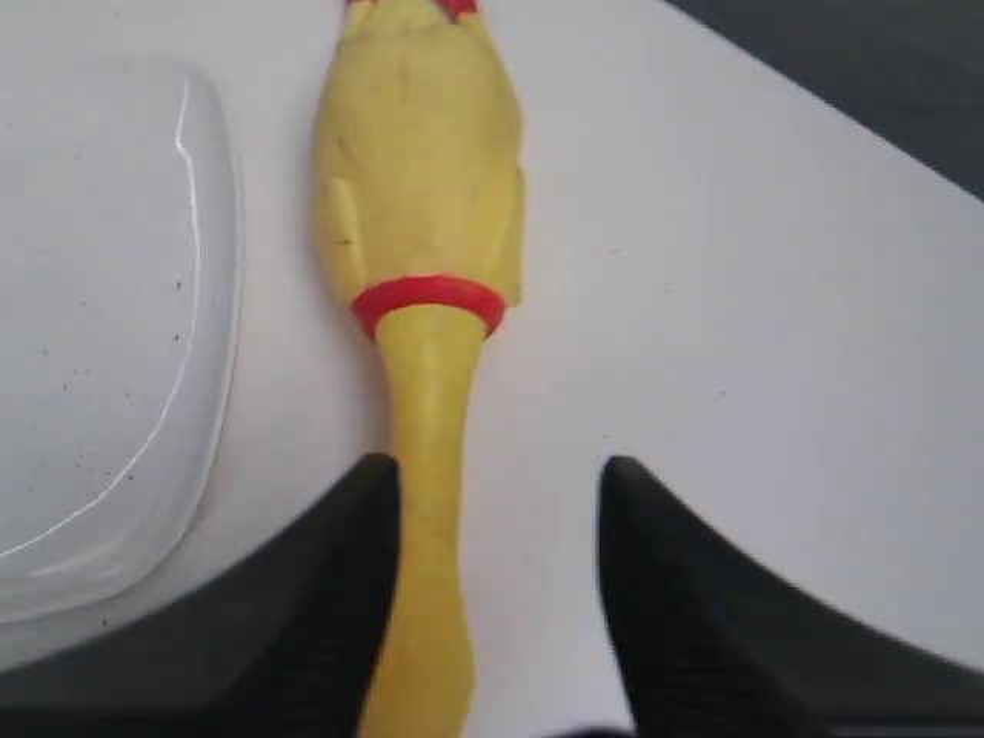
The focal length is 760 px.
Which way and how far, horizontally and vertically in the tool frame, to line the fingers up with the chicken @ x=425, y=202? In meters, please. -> Left by 0.022 metres / up by 0.027 metres.
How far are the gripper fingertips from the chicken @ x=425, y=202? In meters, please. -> 0.160 metres.
